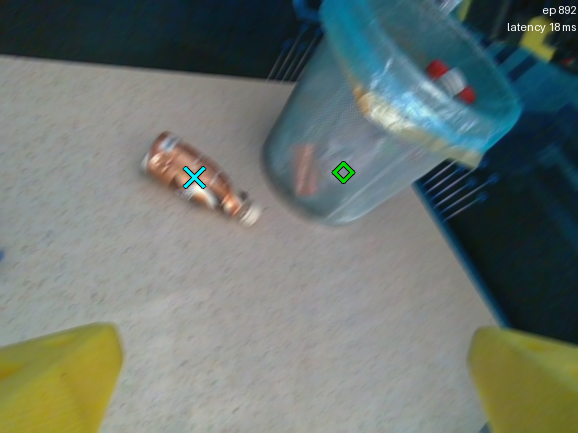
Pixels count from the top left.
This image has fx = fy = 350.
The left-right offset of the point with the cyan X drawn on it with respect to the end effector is 12.6 centimeters left.
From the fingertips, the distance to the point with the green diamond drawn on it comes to 39.0 centimeters.
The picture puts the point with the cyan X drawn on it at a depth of 44.2 centimeters.
